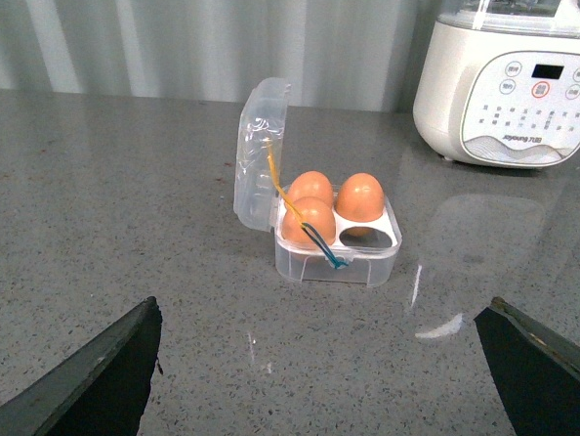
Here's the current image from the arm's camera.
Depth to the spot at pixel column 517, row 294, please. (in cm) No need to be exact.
The depth is 32 centimeters.
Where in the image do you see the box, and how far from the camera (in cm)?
column 363, row 268, 30 centimeters
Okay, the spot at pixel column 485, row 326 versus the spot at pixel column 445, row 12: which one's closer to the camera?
The spot at pixel column 485, row 326, it seems.
